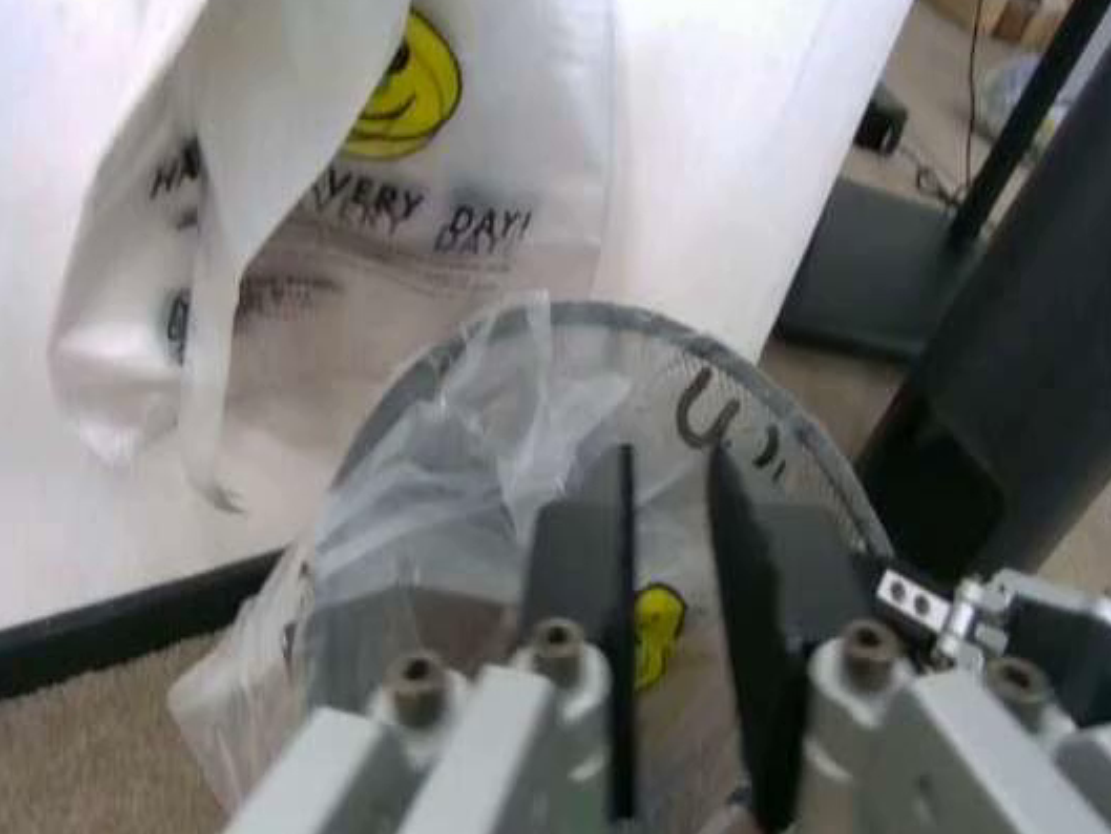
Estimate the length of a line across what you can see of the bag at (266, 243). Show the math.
True size ≈ 28.1 cm
Endpoints: (76, 243), (599, 243)
Size in the image = 599 - 76 = 523 px
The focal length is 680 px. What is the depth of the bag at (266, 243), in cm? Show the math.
Distance = focal length * true size / size in the image = 680 * 28.1 / 523 = 36.5 cm
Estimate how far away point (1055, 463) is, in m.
0.731
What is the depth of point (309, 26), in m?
0.277
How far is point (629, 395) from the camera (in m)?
0.315
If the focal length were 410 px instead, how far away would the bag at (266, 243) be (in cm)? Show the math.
Distance = focal length * true size / size in the image = 410 * 28.1 / 523 = 22.0 cm
